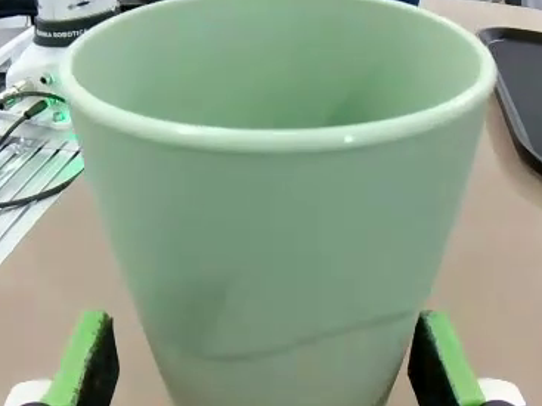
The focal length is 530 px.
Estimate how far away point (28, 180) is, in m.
0.600
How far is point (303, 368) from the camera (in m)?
0.102
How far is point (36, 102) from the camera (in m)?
0.663
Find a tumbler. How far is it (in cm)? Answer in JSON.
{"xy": [273, 232], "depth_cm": 7.9}
